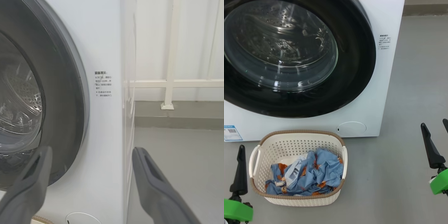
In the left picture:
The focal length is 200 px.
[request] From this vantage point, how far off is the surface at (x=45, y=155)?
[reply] Roughly 9.3 cm
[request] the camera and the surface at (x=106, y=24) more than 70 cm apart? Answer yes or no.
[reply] No
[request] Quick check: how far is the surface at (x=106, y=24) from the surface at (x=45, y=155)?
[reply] Roughly 29.2 cm
